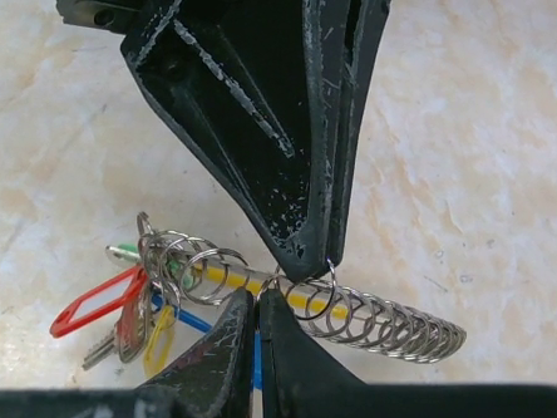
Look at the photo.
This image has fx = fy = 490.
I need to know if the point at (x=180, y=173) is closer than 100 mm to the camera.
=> No
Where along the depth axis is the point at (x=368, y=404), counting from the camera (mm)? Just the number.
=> 33
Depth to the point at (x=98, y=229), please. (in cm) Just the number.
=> 26.6
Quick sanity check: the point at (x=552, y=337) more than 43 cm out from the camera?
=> No
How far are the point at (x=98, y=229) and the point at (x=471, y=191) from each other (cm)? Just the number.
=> 26.0
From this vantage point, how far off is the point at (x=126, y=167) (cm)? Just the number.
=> 28.3
